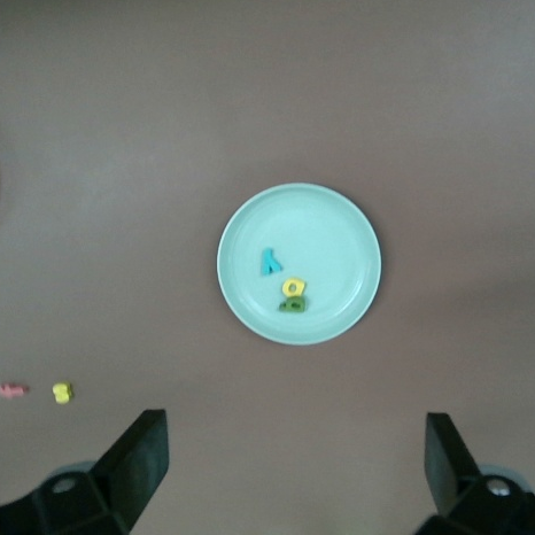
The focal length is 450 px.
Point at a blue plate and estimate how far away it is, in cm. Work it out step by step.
Position in the image: (323, 241)
Edge pixels: (217, 264), (380, 264)
Size in the image = 380 − 217 = 163 px
Physical size ≈ 19.8 cm
Depth = focal length × physical size / size in the image = 450 × 19.8 / 163 = 54.7 cm
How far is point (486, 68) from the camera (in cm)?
52.2
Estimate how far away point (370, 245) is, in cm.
54.1
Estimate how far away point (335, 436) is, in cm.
61.0
